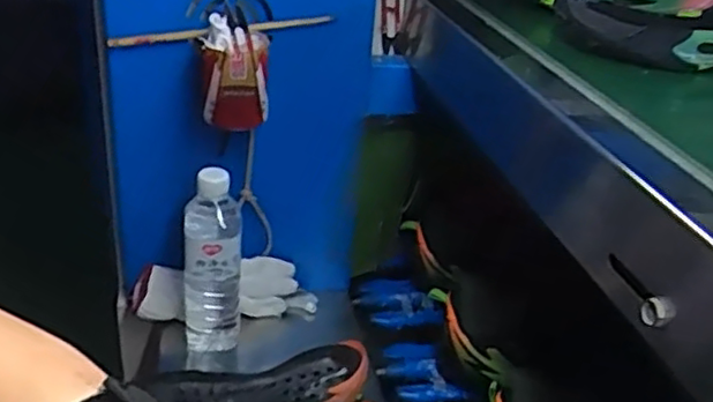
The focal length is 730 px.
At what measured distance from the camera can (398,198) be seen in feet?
3.096

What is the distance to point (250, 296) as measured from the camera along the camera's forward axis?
87.6 centimetres

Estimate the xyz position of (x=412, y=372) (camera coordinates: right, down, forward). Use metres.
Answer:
(0.066, 0.203, 0.866)

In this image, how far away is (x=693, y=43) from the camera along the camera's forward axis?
0.608 metres

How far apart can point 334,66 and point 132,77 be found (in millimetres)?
221

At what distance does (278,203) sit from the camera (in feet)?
3.084

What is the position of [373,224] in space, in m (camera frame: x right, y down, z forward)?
(0.023, 0.032, 0.984)

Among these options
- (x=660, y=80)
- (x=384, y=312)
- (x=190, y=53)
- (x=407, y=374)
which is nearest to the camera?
(x=660, y=80)

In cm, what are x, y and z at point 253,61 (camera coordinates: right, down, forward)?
(-10.2, -13.7, 72.0)

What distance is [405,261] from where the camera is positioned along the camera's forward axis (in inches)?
40.15

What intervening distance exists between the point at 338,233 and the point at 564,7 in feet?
1.391

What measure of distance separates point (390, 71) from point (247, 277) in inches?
11.69

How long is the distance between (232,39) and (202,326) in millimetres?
318

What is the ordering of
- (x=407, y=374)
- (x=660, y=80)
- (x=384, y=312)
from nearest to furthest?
1. (x=660, y=80)
2. (x=407, y=374)
3. (x=384, y=312)

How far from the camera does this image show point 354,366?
2.547ft

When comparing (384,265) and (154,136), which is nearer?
(154,136)

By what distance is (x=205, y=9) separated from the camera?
765 millimetres

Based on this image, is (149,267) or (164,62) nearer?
(164,62)

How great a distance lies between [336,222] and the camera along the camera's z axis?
0.943 meters

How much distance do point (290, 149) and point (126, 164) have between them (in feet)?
0.640

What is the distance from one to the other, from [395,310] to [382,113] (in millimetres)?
273

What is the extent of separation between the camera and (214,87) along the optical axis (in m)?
0.725

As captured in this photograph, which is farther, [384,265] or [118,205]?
[384,265]
